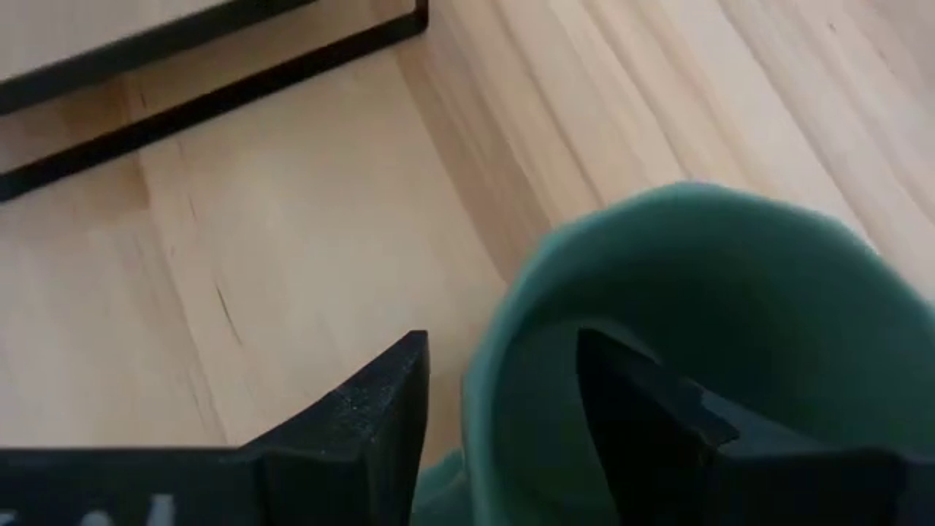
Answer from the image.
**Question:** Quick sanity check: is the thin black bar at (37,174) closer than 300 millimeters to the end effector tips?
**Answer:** Yes

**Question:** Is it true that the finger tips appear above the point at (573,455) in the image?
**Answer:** Yes

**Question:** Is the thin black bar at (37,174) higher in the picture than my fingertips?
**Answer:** Yes

